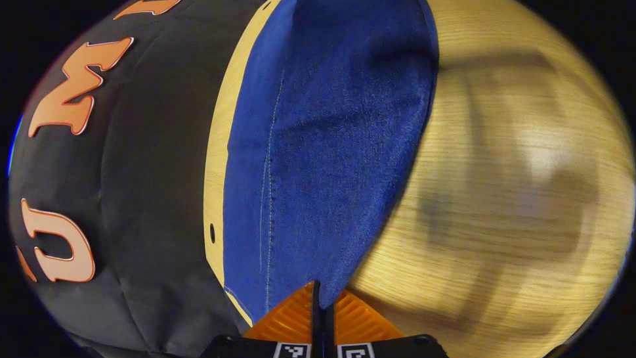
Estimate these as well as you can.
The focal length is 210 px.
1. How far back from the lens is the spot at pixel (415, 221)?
95 millimeters, roughly.
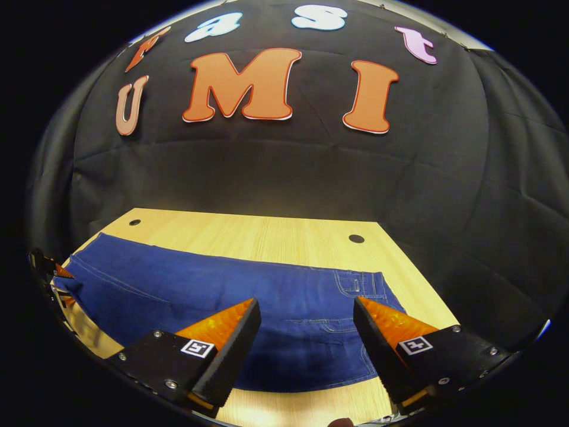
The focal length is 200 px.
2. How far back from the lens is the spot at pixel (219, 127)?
506 millimeters, roughly.
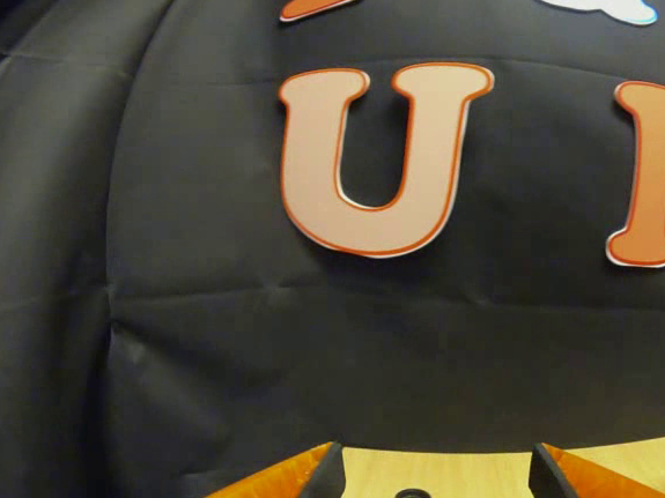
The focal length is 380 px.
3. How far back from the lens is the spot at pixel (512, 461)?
495 millimeters, roughly.
